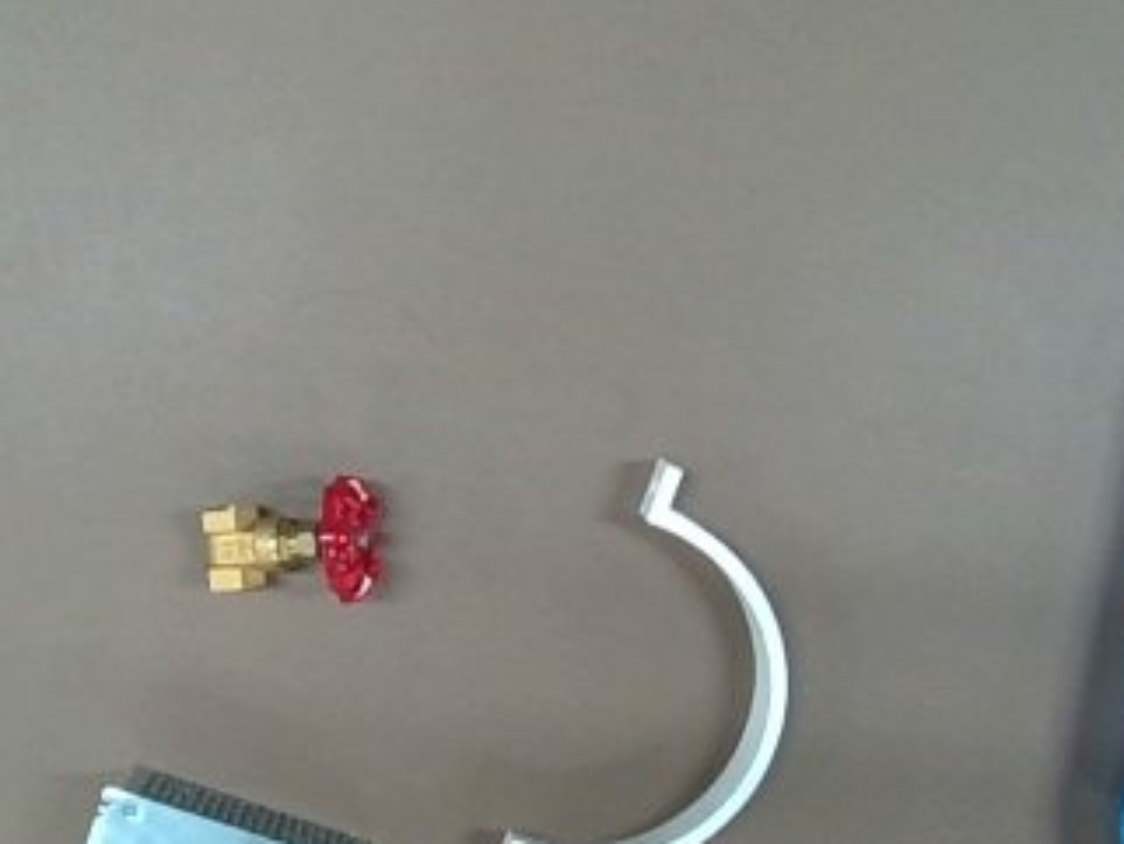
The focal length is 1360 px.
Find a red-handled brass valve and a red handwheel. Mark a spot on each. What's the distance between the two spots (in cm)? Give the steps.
Red-handled brass valve: pixel (257, 544), depth: about 55.8 cm
Red handwheel: pixel (351, 544), depth: about 54.0 cm
Offset across the image: about 4.0 cm
Depth offset = 55.8 - 54.0 = 1.8 cm
Total distance = sqrt(offset across the image^2 + depth offset^2) = sqrt(4.0^2 + 1.8^2) = 4.4 cm
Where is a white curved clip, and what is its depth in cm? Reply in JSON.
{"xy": [716, 807], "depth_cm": 58.4}
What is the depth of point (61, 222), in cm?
56.2
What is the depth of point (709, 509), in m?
0.59
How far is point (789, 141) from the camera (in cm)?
57.1
